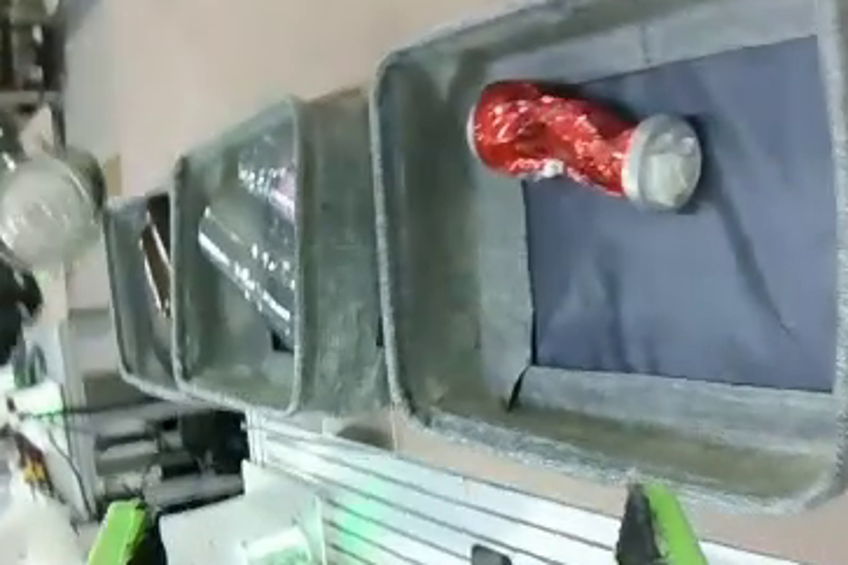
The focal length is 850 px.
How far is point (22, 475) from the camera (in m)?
2.783
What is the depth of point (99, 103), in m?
4.297
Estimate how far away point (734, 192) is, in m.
0.378
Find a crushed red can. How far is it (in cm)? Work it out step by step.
Pixel: (538, 131)
Edges: (577, 179), (596, 102)
Size in the image = sqrt((596 - 577)^2 + (179 - 102)^2) = 79 px
Real size: about 4.1 cm
Distance = focal length * real size / size in the image = 850 * 4.1 / 79 = 44.1 cm
